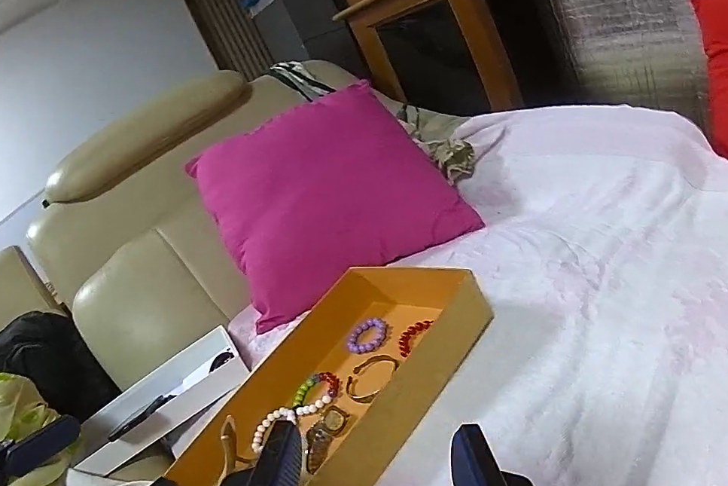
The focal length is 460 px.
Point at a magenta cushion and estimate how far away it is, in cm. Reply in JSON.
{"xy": [327, 187], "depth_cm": 69.7}
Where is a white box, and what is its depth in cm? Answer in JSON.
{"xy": [190, 364], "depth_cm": 72.5}
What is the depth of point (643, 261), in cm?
45.5
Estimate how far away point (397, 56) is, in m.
1.113
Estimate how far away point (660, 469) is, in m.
0.268
